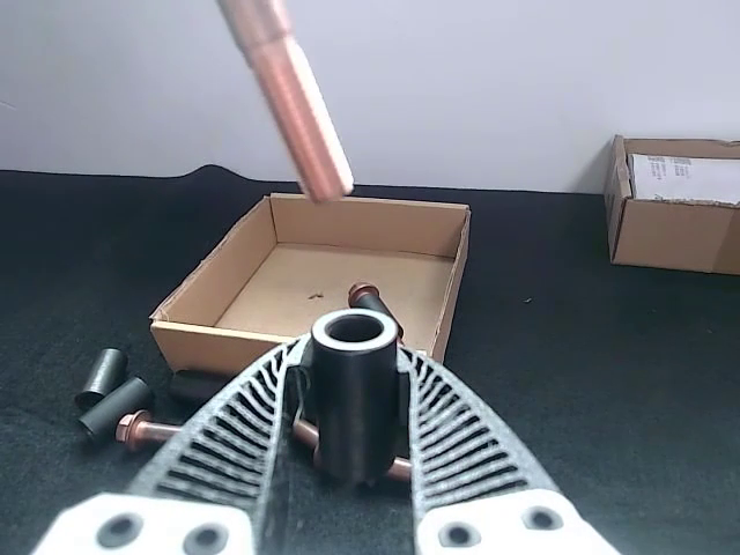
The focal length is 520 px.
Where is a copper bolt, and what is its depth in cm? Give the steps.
Pixel: (137, 430)
Opposite edges: (141, 411), (150, 442)
Size in pixels = √((150 - 141)² + (442 - 411)²) = 32 px
Actual size ≈ 1.6 cm
Depth = focal length · actual size / size in pixels = 520 · 1.6 / 32 = 26.0 cm
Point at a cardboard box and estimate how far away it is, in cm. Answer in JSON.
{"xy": [286, 265], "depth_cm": 39.1}
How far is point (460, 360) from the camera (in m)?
0.300
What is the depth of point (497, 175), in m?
0.478
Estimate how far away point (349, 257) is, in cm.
39.4
